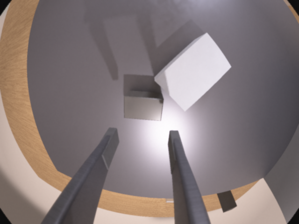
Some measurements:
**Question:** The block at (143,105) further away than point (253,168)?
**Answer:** No.

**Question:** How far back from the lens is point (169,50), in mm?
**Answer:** 140

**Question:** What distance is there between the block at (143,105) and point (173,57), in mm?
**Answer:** 83

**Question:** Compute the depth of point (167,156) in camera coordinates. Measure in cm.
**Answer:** 21.9

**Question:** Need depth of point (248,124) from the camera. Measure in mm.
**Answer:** 183

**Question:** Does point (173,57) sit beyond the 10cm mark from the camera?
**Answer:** Yes.

